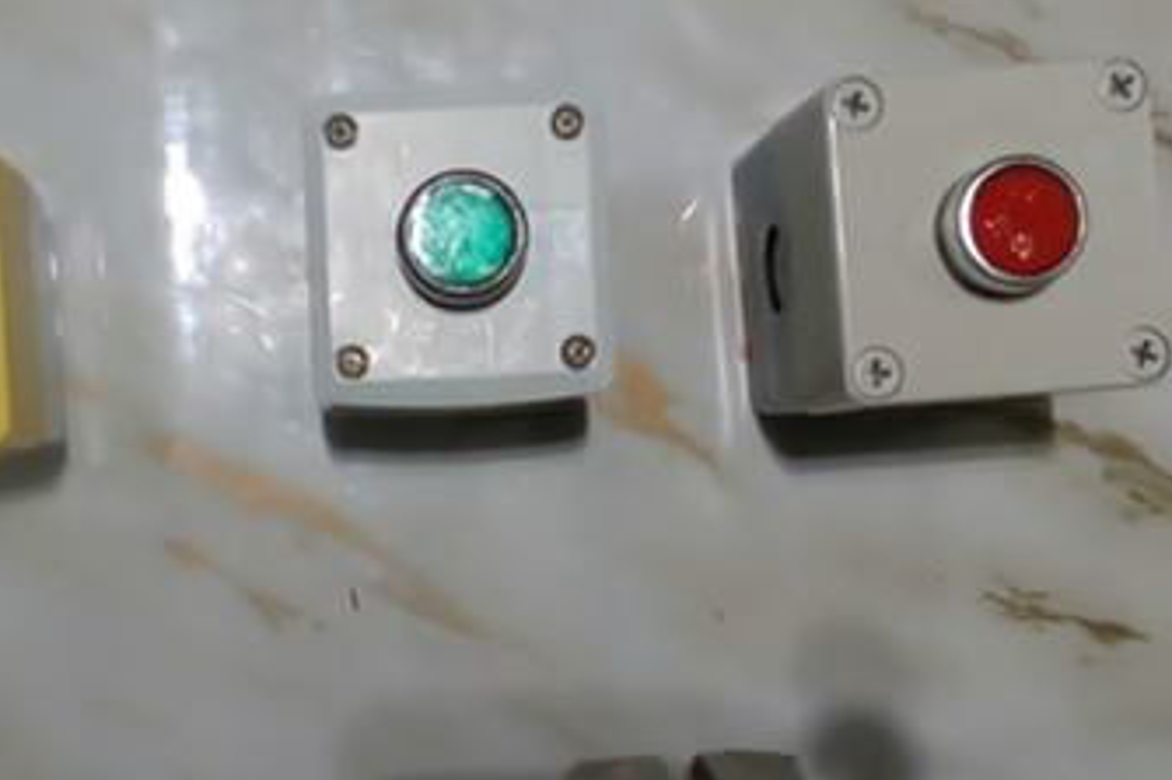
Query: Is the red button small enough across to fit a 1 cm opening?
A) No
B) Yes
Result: A
